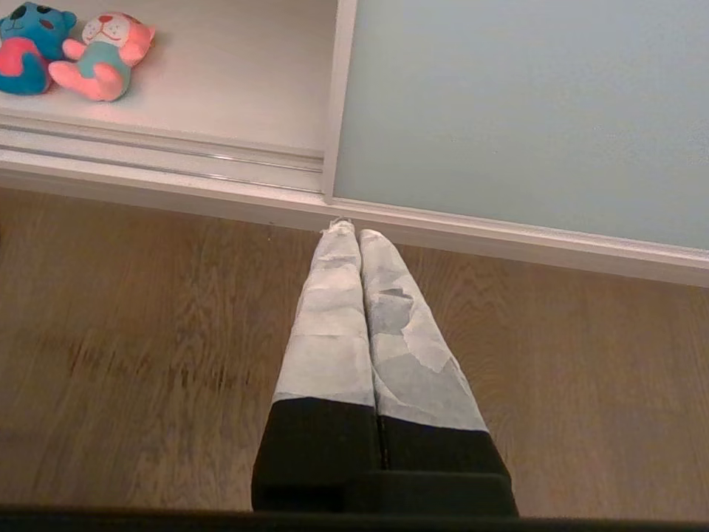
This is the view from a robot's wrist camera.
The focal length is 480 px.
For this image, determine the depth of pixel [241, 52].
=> It's roughly 876 millimetres from the lens.
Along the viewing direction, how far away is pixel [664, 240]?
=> Its depth is about 805 millimetres.
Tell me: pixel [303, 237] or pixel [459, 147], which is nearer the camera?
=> Pixel [459, 147] is closest.
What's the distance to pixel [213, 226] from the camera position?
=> Roughly 813 millimetres from the viewpoint.
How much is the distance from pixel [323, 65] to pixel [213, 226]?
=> Looks like 363 millimetres.
